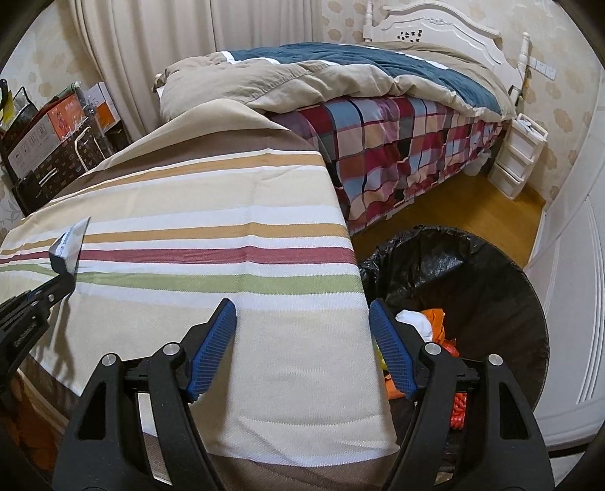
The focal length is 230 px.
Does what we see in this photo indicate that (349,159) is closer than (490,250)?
No

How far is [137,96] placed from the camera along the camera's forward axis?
1.121 m

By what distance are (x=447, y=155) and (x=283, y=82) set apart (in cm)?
70.4

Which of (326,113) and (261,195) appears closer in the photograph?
(261,195)

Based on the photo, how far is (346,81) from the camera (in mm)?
330

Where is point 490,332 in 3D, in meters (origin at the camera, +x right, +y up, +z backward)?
(0.243, -0.115, -0.214)

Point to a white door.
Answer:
[574, 302]

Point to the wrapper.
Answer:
(70, 247)

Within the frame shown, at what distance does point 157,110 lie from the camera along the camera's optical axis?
1308 millimetres

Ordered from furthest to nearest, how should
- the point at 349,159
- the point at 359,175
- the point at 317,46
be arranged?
the point at 317,46 > the point at 359,175 > the point at 349,159

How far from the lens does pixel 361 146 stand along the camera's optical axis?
17.06 inches

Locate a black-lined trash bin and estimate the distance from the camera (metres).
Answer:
(491, 264), 0.226 metres

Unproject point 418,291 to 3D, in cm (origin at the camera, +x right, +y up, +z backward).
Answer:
(14.2, -5.9, -25.8)

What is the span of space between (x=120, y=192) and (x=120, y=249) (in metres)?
0.097

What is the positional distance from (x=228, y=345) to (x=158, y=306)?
0.055 m

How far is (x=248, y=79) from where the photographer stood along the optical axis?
28.7cm

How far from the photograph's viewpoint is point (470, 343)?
0.231 metres

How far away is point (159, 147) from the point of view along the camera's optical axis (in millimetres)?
224

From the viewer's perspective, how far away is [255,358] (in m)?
0.104

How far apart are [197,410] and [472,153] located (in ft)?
4.198
